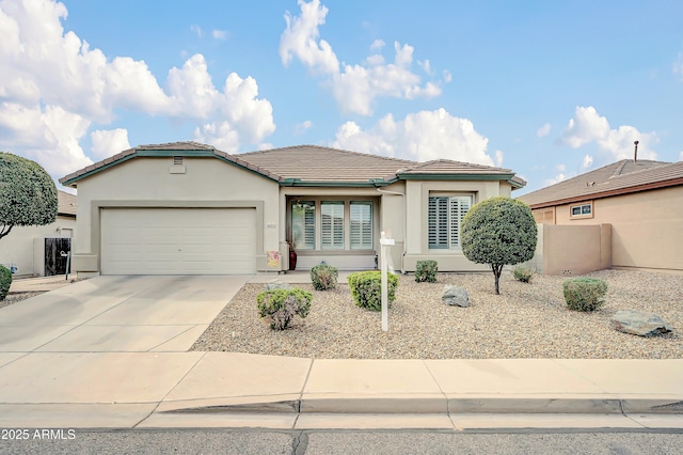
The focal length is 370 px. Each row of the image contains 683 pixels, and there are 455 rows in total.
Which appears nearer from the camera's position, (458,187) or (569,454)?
(569,454)

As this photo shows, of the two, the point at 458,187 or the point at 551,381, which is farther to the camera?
the point at 458,187

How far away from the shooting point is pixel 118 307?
8406 millimetres

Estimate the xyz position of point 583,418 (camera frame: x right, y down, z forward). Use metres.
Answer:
(2.59, 2.04, 3.93)

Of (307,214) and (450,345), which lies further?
(307,214)

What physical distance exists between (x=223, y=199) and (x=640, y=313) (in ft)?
37.7

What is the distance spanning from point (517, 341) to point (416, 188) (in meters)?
7.71

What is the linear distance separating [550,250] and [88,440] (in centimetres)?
1469

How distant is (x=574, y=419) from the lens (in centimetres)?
390

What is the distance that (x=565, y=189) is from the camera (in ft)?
70.1

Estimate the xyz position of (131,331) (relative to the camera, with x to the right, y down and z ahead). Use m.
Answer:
(-3.85, 1.91, 6.75)

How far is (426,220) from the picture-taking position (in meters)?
13.0

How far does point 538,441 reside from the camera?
346cm

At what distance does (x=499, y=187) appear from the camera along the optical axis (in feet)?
44.2

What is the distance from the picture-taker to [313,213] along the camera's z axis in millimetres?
14500

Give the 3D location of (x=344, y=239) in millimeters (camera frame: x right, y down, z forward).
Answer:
(105, 484, 14477)

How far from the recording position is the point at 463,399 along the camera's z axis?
4.04m

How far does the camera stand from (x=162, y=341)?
20.4 feet

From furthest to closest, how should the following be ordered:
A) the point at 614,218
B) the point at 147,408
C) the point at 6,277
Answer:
the point at 614,218, the point at 6,277, the point at 147,408

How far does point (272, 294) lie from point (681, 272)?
1415 cm

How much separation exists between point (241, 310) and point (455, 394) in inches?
200

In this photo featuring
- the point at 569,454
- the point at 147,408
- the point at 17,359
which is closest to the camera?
the point at 569,454

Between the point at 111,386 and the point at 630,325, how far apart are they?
8112 millimetres
